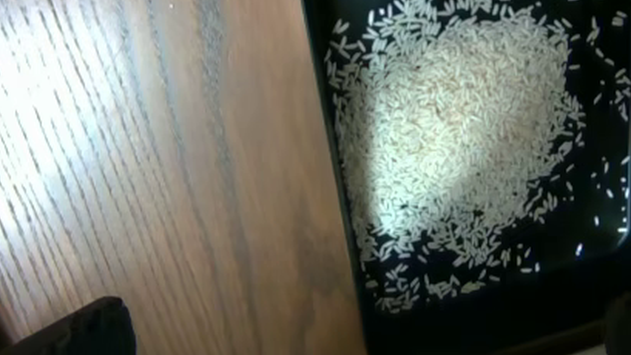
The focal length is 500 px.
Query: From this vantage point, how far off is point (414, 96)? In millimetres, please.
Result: approx. 243 mm
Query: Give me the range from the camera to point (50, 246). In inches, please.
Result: approx. 9.9 in
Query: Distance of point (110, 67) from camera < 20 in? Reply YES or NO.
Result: YES
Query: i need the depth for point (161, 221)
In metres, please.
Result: approx. 0.253 m
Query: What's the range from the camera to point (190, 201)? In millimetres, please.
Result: approx. 252 mm
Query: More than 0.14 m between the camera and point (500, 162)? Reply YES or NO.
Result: YES
